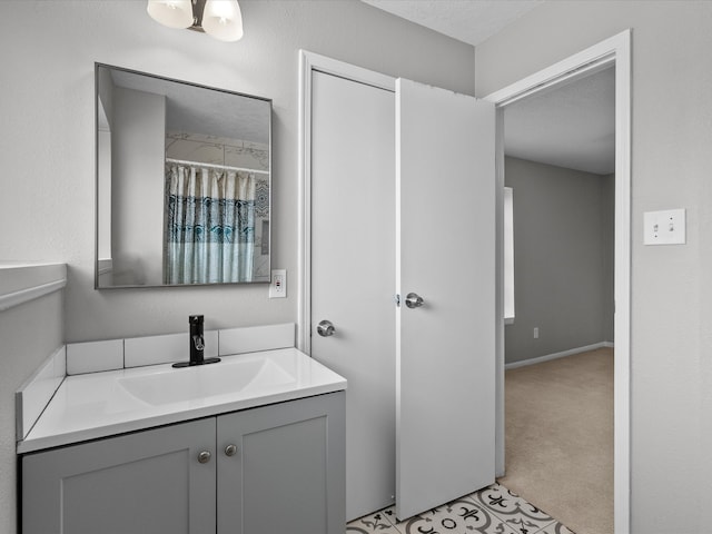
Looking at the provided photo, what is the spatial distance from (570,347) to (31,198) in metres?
5.35

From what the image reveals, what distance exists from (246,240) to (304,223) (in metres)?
0.25

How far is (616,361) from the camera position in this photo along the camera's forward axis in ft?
5.08

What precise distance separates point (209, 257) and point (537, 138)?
3413mm

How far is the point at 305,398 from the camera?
1145 mm

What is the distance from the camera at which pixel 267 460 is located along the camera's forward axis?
1092 millimetres

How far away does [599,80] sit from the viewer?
260 centimetres

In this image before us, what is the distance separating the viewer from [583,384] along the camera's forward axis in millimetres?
3785

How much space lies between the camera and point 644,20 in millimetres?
1465

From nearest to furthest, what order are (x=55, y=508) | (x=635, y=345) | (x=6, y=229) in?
1. (x=55, y=508)
2. (x=6, y=229)
3. (x=635, y=345)

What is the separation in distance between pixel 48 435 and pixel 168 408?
0.24 meters

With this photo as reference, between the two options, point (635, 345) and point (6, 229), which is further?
point (635, 345)

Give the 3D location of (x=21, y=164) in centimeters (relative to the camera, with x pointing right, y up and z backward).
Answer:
(-104, 32, -123)

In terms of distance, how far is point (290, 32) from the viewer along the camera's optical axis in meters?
1.67

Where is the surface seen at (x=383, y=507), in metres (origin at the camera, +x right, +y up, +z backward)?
(0.13, -1.13, -1.84)

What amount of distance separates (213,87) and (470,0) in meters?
1.24

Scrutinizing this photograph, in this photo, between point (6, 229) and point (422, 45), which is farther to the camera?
point (422, 45)

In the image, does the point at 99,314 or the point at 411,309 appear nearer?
the point at 99,314

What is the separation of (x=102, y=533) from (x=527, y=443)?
2418 millimetres

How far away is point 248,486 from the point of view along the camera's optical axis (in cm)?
107

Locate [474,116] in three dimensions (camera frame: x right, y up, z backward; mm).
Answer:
(585, 744, -1941)

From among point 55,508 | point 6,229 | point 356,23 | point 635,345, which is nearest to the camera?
point 55,508

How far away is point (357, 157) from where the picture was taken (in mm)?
1783
